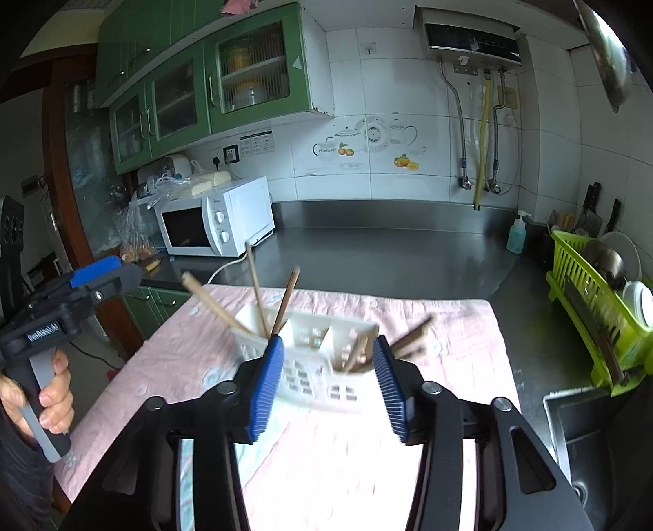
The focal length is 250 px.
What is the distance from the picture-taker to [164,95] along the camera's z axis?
25.71 inches

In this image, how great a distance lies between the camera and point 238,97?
2.290 feet

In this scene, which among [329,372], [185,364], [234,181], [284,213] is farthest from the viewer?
[284,213]

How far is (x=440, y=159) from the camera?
0.836 m

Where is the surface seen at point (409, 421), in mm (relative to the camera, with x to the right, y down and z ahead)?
(27, 47, 70)

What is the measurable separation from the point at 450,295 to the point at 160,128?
120.2 centimetres

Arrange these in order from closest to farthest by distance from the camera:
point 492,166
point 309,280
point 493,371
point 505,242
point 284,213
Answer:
1. point 493,371
2. point 309,280
3. point 492,166
4. point 505,242
5. point 284,213

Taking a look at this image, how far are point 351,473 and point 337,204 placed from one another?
96.6cm

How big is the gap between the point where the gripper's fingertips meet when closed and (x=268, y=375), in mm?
43

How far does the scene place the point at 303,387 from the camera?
0.319 meters

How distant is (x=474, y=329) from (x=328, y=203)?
78.9 centimetres

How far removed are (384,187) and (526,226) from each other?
23.41 inches

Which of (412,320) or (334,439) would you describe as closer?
(334,439)

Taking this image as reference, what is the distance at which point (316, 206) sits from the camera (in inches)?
41.88

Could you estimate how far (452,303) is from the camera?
1.721 ft

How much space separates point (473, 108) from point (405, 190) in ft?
1.536

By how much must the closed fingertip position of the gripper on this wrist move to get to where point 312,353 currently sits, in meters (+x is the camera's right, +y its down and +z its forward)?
(-0.015, 0.047, 0.141)

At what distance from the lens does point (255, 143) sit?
3.242 feet

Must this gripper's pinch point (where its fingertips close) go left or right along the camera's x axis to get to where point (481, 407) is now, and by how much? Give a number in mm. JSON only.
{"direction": "right", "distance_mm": 54}

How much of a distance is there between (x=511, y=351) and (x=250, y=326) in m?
0.491

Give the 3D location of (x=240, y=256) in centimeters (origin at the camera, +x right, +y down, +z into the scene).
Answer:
(-31.4, -8.0, 89.2)

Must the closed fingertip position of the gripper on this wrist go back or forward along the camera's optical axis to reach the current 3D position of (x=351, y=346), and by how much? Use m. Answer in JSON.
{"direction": "forward", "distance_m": 0.198}

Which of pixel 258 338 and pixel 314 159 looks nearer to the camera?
pixel 258 338

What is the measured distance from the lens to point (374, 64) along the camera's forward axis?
2.290 ft

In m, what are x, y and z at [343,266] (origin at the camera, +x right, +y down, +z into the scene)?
(0.054, -0.037, 0.759)

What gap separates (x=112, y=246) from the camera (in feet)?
3.360
